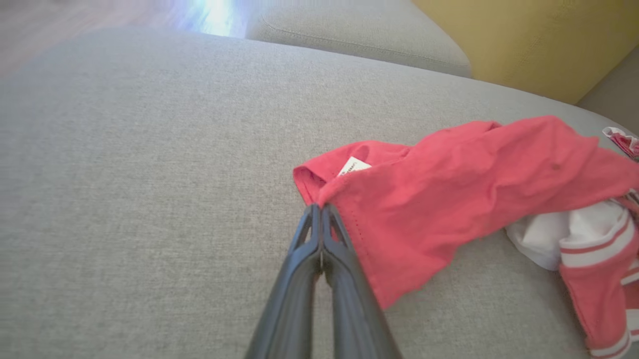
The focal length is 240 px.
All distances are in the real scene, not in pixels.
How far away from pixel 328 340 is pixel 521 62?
0.748m

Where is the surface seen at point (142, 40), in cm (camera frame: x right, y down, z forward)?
(-21.3, -18.1, 28.1)

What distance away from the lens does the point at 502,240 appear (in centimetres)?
18.6

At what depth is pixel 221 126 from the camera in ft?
0.653

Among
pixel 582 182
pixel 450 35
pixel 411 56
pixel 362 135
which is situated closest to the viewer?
pixel 582 182

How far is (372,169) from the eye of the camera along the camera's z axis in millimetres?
131

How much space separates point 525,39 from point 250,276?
2.489 ft

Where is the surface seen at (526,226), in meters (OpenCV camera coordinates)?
(0.147, 0.025, 0.168)

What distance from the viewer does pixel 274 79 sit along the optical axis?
0.262m

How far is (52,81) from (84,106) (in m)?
0.064

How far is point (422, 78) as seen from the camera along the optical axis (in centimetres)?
34.9

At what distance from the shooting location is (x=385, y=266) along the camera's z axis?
12.3 centimetres

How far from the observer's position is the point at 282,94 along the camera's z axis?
245mm

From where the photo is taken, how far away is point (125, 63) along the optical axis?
24.0 centimetres

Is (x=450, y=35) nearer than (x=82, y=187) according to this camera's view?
No

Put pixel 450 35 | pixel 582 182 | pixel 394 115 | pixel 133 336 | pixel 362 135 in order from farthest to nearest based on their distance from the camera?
pixel 450 35
pixel 394 115
pixel 362 135
pixel 582 182
pixel 133 336

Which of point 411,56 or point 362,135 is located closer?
point 362,135

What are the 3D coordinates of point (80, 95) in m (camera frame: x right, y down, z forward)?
(-0.207, -0.082, 0.200)

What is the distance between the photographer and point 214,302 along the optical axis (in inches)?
4.99

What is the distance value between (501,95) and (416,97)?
0.183m

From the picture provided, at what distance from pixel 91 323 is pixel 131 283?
0.023m

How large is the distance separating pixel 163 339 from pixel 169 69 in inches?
9.80

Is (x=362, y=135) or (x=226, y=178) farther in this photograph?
(x=362, y=135)
